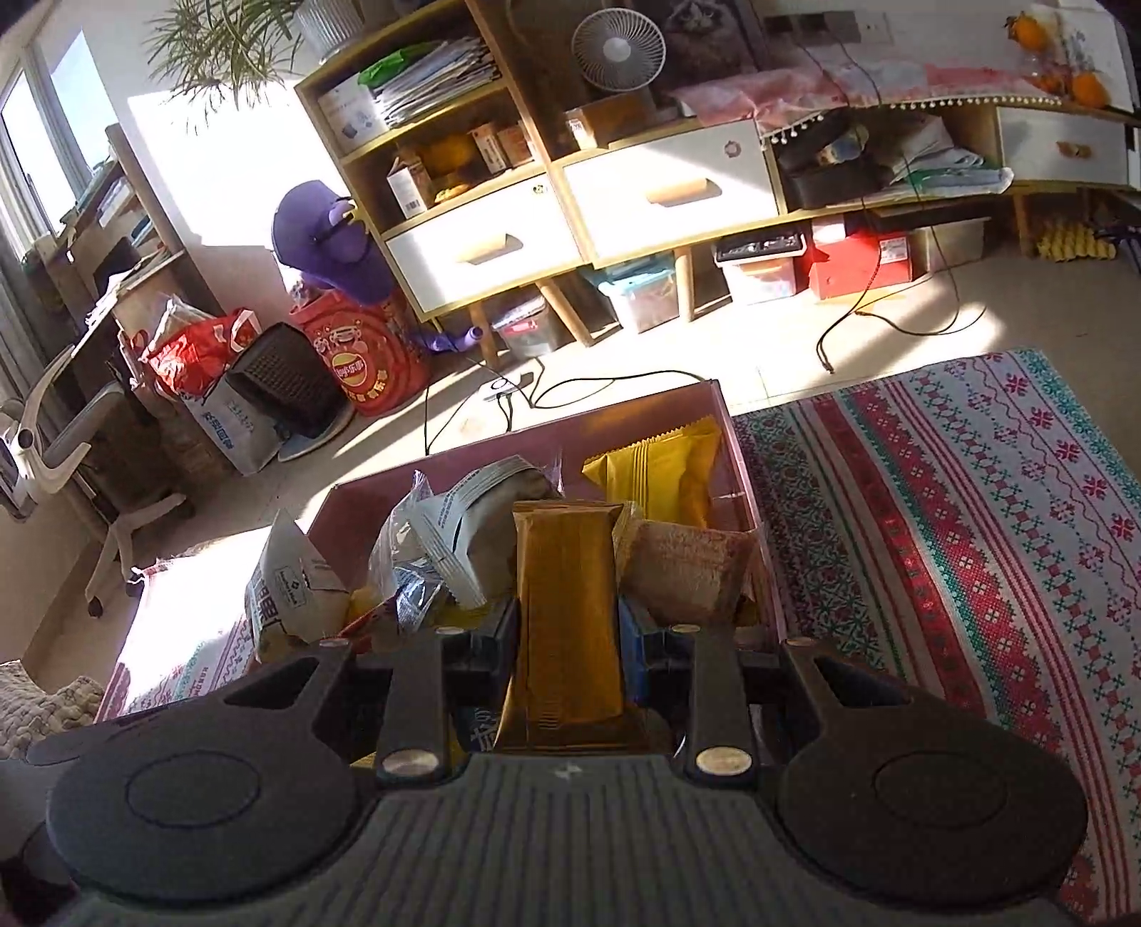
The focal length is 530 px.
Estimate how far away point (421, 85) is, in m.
0.700
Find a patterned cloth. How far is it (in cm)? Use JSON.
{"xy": [953, 516], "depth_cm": 19.0}
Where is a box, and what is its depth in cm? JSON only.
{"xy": [410, 182], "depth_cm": 85.8}
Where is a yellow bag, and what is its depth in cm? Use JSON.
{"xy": [663, 474], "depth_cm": 21.5}
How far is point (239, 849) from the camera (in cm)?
3.6
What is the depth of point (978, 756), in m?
0.046
